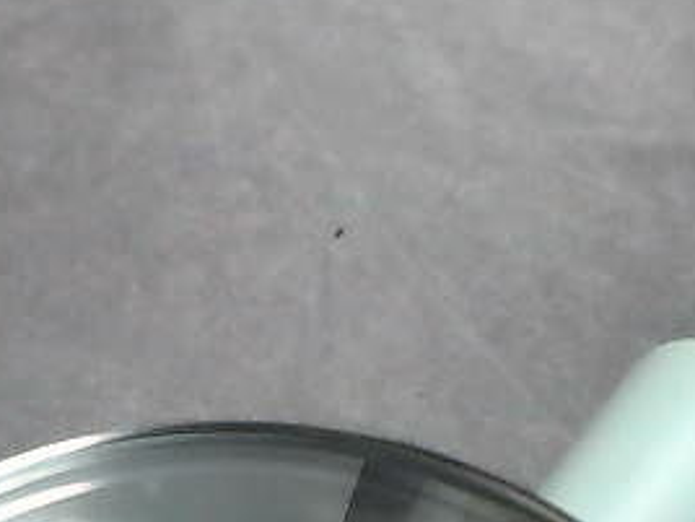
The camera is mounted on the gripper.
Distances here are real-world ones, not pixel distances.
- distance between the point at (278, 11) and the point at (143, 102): 9.8 centimetres
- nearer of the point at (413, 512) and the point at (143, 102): the point at (413, 512)
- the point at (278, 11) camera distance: 58.9 centimetres
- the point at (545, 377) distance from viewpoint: 40.9 centimetres
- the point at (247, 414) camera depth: 39.0 centimetres
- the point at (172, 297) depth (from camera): 43.1 centimetres
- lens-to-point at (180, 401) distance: 39.3 centimetres
